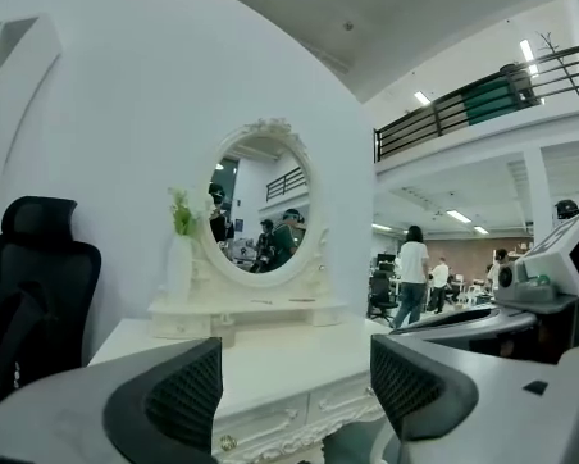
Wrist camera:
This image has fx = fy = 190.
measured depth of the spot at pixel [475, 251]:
4.2 meters
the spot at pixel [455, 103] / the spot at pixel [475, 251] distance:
4.3 meters
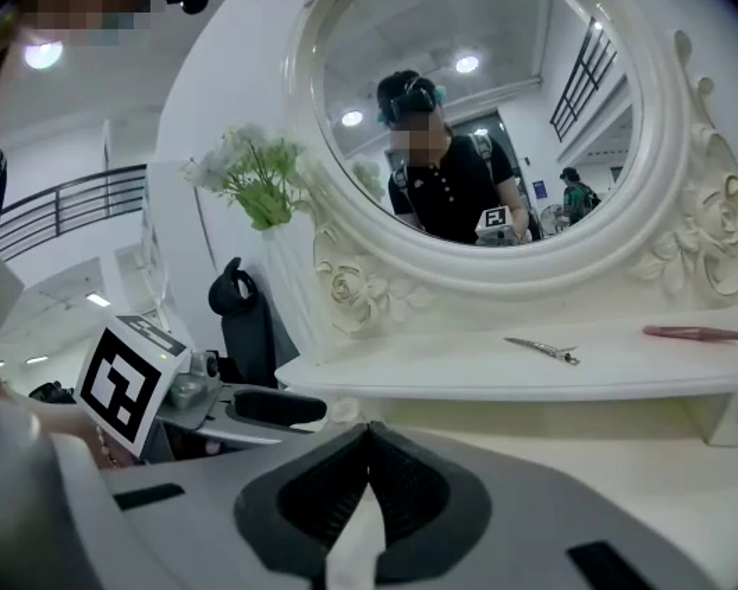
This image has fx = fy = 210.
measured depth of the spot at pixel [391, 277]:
0.3 meters
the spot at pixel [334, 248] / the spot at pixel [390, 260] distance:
0.1 meters
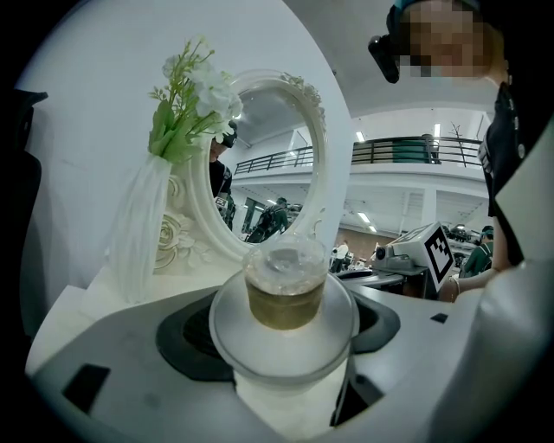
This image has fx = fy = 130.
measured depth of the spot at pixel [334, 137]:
0.6 meters
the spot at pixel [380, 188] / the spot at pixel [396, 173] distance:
0.5 meters
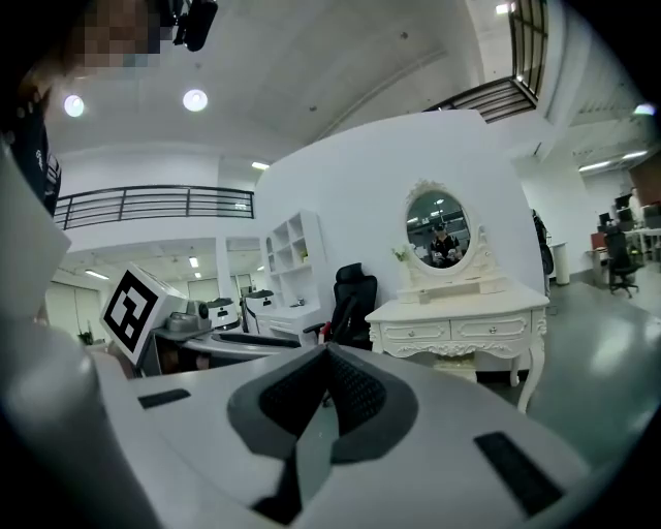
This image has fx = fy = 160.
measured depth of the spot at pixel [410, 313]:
0.8 meters
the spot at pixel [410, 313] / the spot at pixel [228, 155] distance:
5.5 meters
